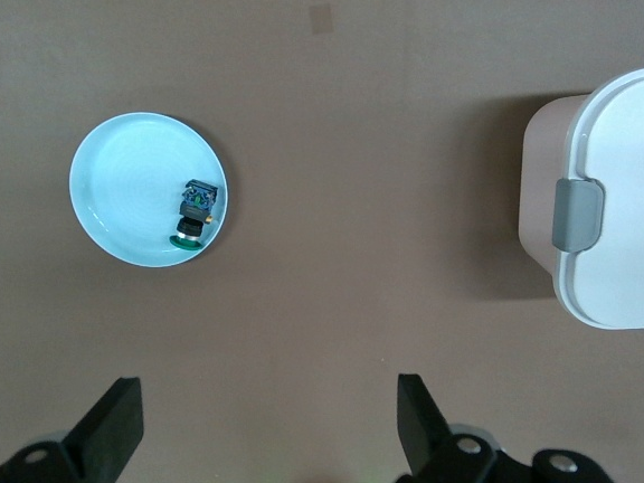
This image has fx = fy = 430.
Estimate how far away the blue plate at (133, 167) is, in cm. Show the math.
True size ≈ 18.5 cm
Edges: (69, 190), (227, 190)
Apparent size = 227 - 69 = 158 px
Distance = focal length * true size / apparent size = 430 * 18.5 / 158 = 50.3 cm
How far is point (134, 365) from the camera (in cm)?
58.3
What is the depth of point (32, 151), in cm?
50.9
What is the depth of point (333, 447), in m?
0.618
